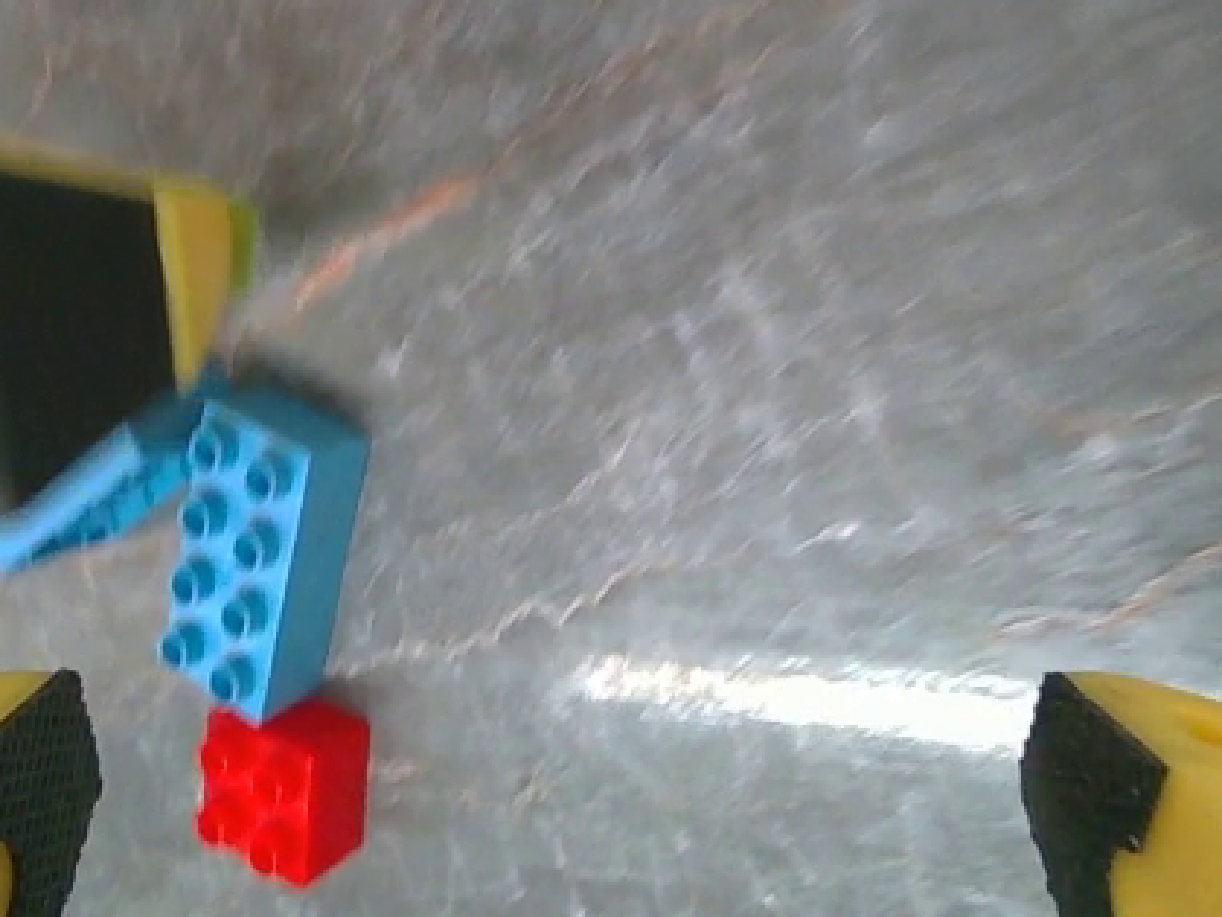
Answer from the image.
### Planning a pinch grasp on the red lego at column 286, row 784: how wide is it?
About 3.5 centimeters.

### Please tell me the depth of the blue lego at column 280, row 467 as seen from the camera.
Looks like 23.2 centimeters.

### How big is the blue lego at column 280, row 467 along its longest side?
6.7 centimeters or so.

### From this photo, how wide is the blue lego at column 280, row 467?
Around 3.6 centimeters, I'd say.

### What's the range from the camera to the red lego at column 286, row 784?
24.1 centimeters or so.

